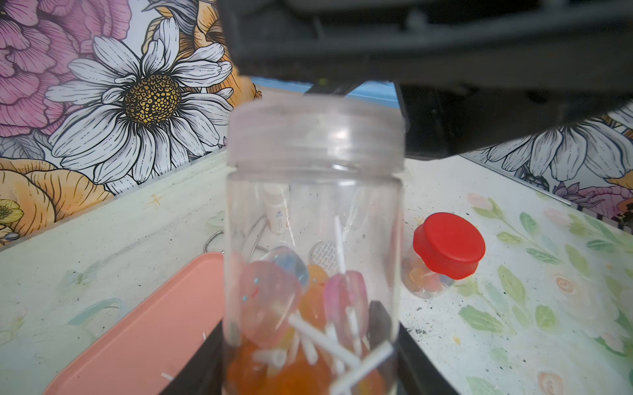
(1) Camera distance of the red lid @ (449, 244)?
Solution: around 24.7 centimeters
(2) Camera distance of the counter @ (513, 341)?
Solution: around 27.4 centimeters
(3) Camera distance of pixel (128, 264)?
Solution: around 33.5 centimeters
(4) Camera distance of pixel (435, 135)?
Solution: around 10.5 centimeters
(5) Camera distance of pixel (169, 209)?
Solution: around 41.0 centimeters
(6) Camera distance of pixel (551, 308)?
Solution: around 30.1 centimeters
